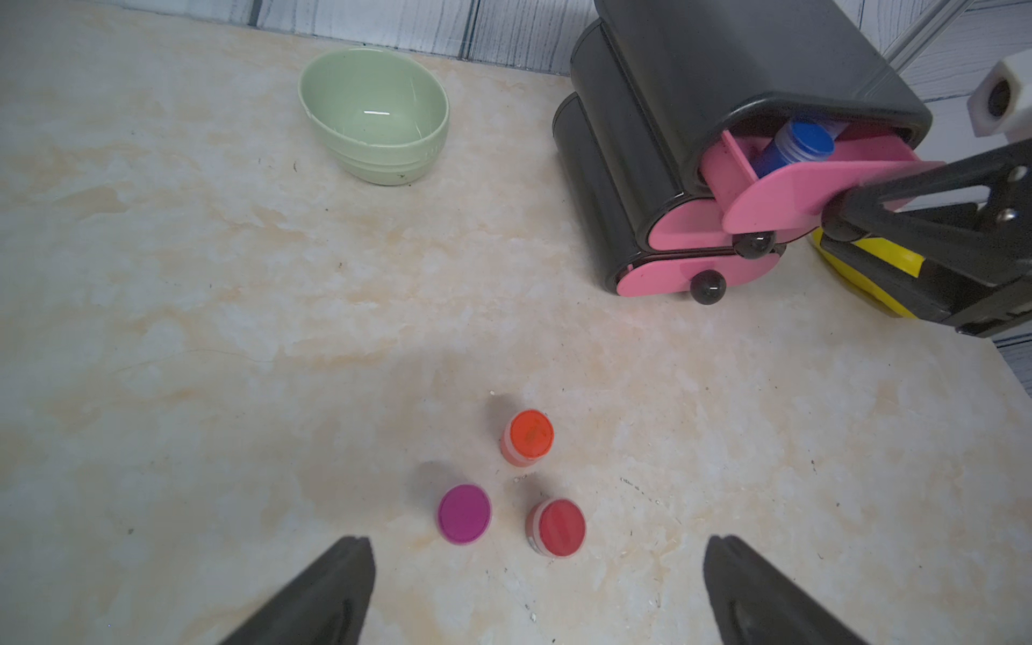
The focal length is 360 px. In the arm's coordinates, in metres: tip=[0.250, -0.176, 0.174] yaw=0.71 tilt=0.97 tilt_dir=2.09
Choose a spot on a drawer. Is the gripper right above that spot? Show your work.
Drawer: at (726, 68)
Going straight down, the gripper lands at: (466, 539)
Gap right in the image ≈ 0.119 m
Gap up in the image ≈ 0.232 m
Image right, in the arm's axes = (cos(yaw), sin(yaw)) = (cos(0.71), sin(0.71)) = (0.758, 0.652)
Image up, in the arm's axes = (-sin(yaw), cos(yaw)) = (-0.652, 0.758)
Move = gap right × image right + gap up × image up = 0.119 × (0.758, 0.652) + 0.232 × (-0.652, 0.758) = (-0.061, 0.253) m
Target = tip + move = (0.250, -0.176) + (-0.061, 0.253) = (0.189, 0.077) m
Distance to move = √((-0.061)² + 0.253²) = 0.260 m
Lined up (within 0.02 m)? 0.260 ≥ 0.02, so no
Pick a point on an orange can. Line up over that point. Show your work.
Orange can: at (528, 434)
Going straight down, the gripper lands at: (466, 539)
Gap right in the image ≈ 0.035 m
Gap up in the image ≈ 0.058 m
Image right, in the arm's axes = (cos(yaw), sin(yaw)) = (cos(0.71), sin(0.71)) = (0.758, 0.652)
Image up, in the arm's axes = (-sin(yaw), cos(yaw)) = (-0.652, 0.758)
Move = gap right × image right + gap up × image up = 0.035 × (0.758, 0.652) + 0.058 × (-0.652, 0.758) = (-0.011, 0.067) m
Target = tip + move = (0.250, -0.176) + (-0.011, 0.067) = (0.239, -0.109) m
Distance to move = √((-0.011)² + 0.067²) = 0.068 m
Lined up before moving (within 0.02 m)? 0.068 ≥ 0.02, so no
